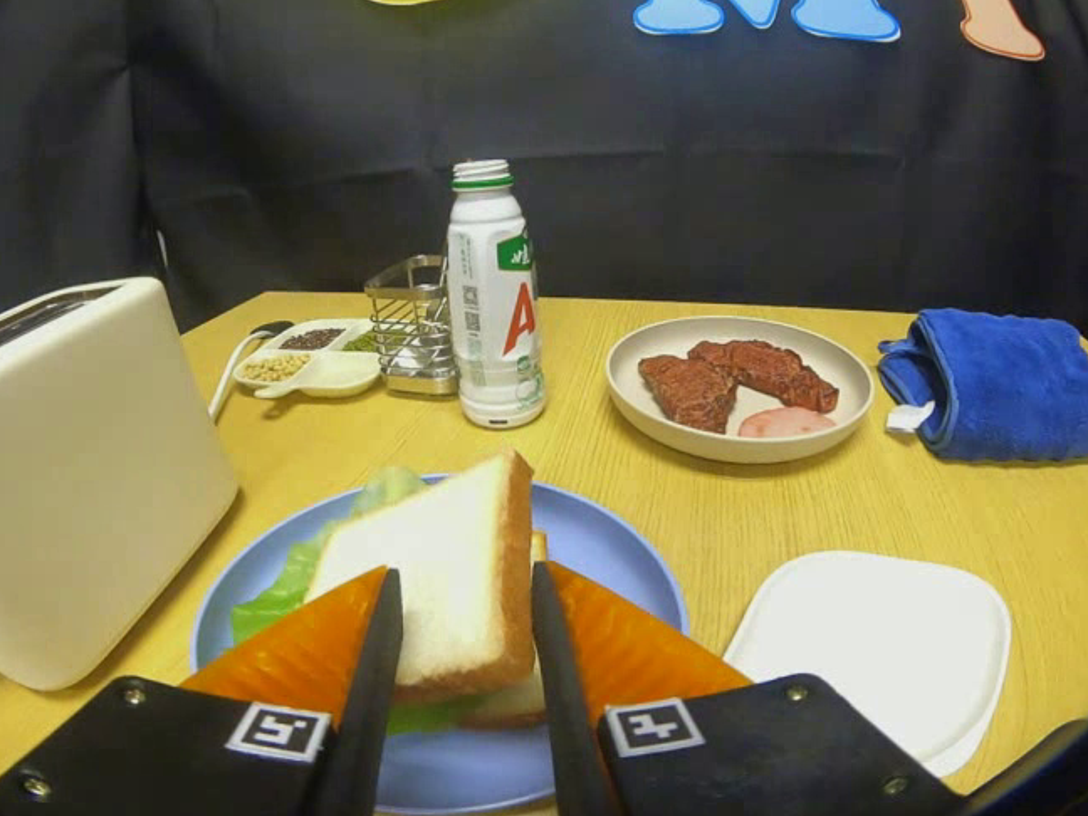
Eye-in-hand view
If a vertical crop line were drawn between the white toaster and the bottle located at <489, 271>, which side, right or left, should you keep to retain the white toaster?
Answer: Left
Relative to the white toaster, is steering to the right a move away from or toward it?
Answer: Away from
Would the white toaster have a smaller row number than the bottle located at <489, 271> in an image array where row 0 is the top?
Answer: No
